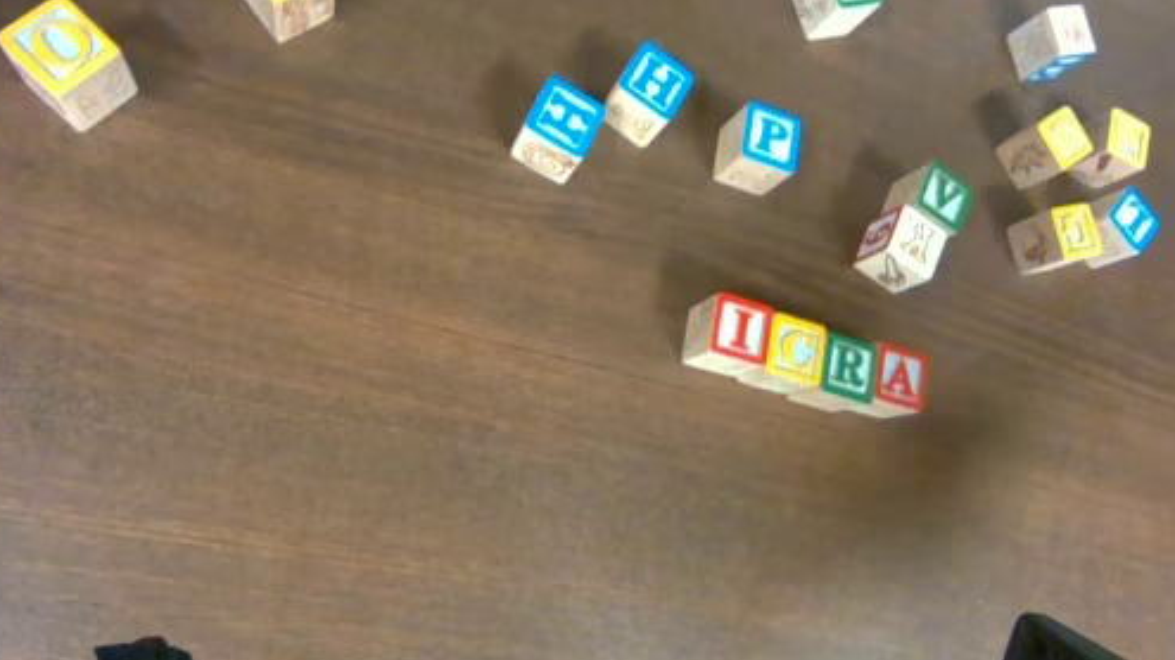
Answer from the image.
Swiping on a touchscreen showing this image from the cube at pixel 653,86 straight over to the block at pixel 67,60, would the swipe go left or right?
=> left
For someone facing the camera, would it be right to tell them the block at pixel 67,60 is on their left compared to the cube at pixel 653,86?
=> no
